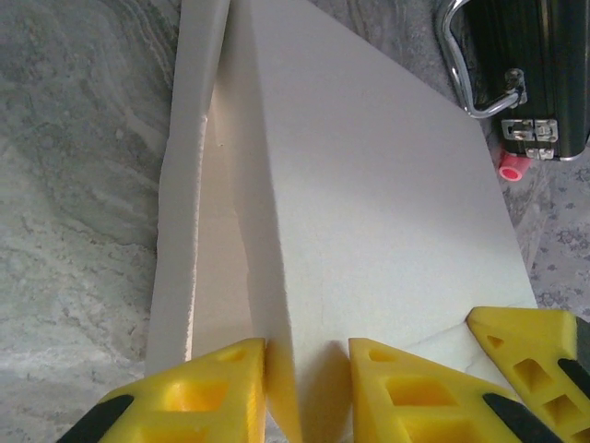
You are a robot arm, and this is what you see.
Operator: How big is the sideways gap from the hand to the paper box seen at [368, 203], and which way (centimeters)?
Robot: Best guess: 2.1 cm right.
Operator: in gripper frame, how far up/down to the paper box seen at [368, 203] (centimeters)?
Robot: The gripper should go 2.6 cm up.
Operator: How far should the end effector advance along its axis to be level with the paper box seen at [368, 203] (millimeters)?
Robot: The paper box seen at [368, 203]: 42 mm.
